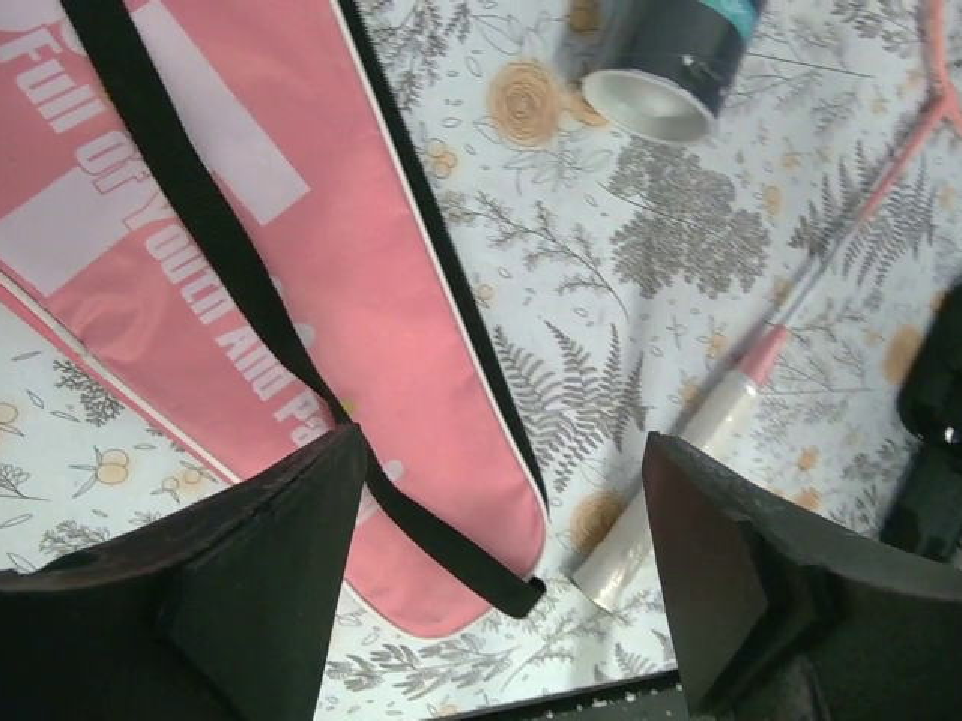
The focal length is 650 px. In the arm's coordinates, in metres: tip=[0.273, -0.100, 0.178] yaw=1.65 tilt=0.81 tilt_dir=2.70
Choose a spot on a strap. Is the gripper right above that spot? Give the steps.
Strap: at (175, 158)
Spot straight below the gripper: (343, 348)
Error right in the picture: about -0.060 m
Error up in the picture: about 0.076 m
Picture right, in the arm's axes = (cos(yaw), sin(yaw)) = (cos(1.65), sin(1.65)) = (-0.079, 0.997)
Picture up, in the arm's axes = (-sin(yaw), cos(yaw)) = (-0.997, -0.079)
Move = error right * picture right + error up * picture up = -0.060 * (-0.079, 0.997) + 0.076 * (-0.997, -0.079) = (-0.071, -0.066) m
New position = tip + move = (0.273, -0.100) + (-0.071, -0.066) = (0.202, -0.166) m
Length of the move = sqrt((-0.071)^2 + (-0.066)^2) = 0.097 m
Lined up (within 0.02 m)? 0.097 >= 0.02, so no
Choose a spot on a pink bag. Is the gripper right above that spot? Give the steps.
Pink bag: at (20, 171)
Spot straight below the gripper: (343, 348)
Error right in the picture: about -0.109 m
Error up in the picture: about 0.070 m
Picture right, in the arm's axes = (cos(yaw), sin(yaw)) = (cos(1.65), sin(1.65)) = (-0.079, 0.997)
Picture up, in the arm's axes = (-sin(yaw), cos(yaw)) = (-0.997, -0.079)
Move = error right * picture right + error up * picture up = -0.109 * (-0.079, 0.997) + 0.070 * (-0.997, -0.079) = (-0.061, -0.114) m
New position = tip + move = (0.273, -0.100) + (-0.061, -0.114) = (0.212, -0.214) m
Length of the move = sqrt((-0.061)^2 + (-0.114)^2) = 0.129 m
Lined up (within 0.02 m)? 0.129 >= 0.02, so no
